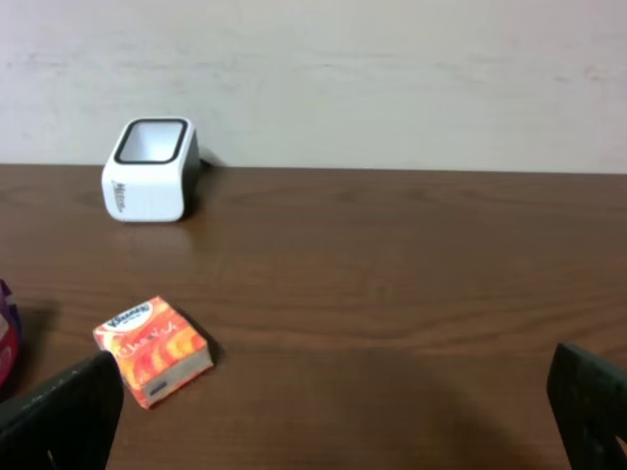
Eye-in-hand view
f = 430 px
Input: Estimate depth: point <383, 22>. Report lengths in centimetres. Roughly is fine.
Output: It's roughly 51 centimetres from the lens.
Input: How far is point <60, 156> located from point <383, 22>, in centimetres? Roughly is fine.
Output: I'd say 49 centimetres.
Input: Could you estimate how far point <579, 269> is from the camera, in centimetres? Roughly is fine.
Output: Depth: 39 centimetres.
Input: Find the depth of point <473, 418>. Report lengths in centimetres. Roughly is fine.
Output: Close to 27 centimetres.
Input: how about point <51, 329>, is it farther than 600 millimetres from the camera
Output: No
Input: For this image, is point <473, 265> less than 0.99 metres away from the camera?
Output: Yes
